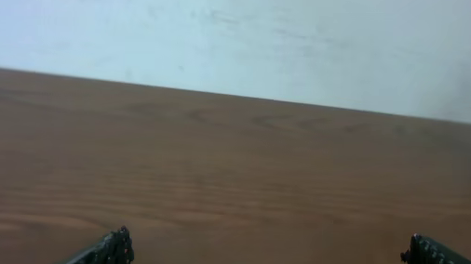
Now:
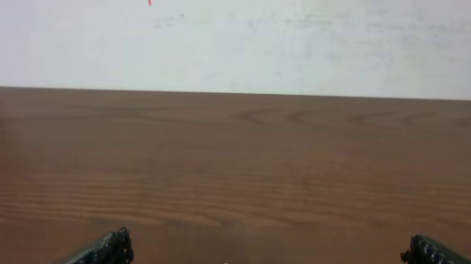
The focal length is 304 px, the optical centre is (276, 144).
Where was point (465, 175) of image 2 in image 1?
[348, 176]
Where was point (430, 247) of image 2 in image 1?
on the gripper
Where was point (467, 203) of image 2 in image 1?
[347, 201]
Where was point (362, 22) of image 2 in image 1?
[268, 27]
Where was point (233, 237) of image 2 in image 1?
hidden
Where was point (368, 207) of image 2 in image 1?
[260, 206]
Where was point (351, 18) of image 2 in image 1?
[257, 21]
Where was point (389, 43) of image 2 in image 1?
[292, 50]
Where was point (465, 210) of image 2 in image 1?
[345, 207]
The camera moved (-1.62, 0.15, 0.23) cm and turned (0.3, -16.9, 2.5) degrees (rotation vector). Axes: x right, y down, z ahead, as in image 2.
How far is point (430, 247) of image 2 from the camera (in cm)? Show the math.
Match in image 1: it moves with the camera, so can't triangulate
Estimated depth ≈ 8.3 cm
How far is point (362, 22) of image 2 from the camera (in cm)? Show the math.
Match in image 1: (268, 27)
Lens distortion: small
Without the rotation = (268, 27) rotated by (-0.3, 16.9, -2.5) degrees = (354, 23)
Parallax in x = 354 - 362 = -8 px, too small to triangulate
Estimated depth ≈ 55.3 cm
